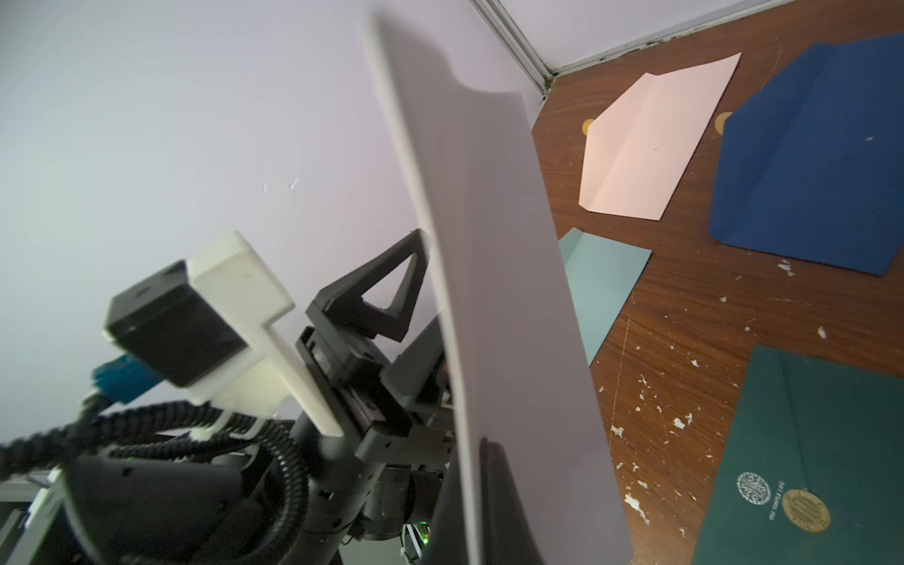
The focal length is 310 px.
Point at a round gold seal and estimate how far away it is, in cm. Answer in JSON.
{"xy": [805, 512], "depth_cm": 23.9}
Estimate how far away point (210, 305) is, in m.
0.12
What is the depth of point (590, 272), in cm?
46.9
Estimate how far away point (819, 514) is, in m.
0.23
